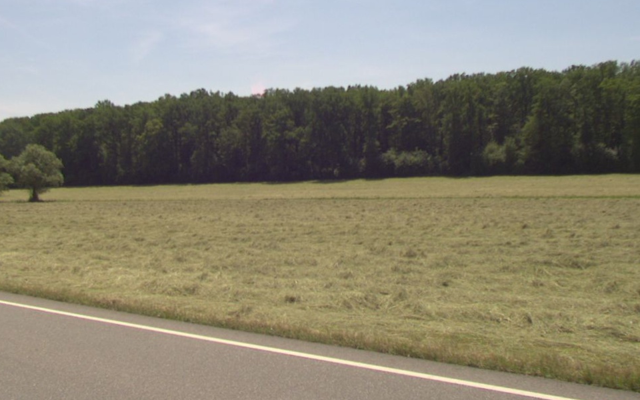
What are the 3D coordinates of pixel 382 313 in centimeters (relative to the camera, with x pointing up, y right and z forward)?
(-233, 129, 1429)

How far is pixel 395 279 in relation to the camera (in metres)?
18.8

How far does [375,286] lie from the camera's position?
17.2m

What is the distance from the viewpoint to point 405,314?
13.9 m

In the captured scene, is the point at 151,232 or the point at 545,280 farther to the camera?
the point at 151,232

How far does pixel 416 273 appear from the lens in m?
20.0

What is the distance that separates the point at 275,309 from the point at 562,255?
43.9 ft

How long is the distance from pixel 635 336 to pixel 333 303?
5972 millimetres

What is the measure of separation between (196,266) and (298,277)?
439 centimetres

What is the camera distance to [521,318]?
42.3ft

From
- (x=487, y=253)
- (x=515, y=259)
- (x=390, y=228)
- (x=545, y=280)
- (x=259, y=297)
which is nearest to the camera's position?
(x=259, y=297)

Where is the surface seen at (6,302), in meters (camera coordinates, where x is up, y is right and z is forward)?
(-1.65, -5.21, 10.57)

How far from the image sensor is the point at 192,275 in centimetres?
2093

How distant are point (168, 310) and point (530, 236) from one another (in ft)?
75.2

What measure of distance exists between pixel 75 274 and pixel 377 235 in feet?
60.0

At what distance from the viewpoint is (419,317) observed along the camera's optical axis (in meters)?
13.6

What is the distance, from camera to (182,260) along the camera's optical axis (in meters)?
25.3

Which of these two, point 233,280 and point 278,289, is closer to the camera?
point 278,289

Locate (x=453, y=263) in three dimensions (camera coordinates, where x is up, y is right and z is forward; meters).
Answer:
(-1.95, 4.17, 21.76)

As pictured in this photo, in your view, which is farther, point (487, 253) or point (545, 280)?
point (487, 253)

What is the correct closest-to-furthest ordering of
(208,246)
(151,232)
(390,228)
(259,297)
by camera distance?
1. (259,297)
2. (208,246)
3. (390,228)
4. (151,232)

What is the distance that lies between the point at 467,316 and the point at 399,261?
9.49 m

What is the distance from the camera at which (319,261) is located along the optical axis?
25.4 metres
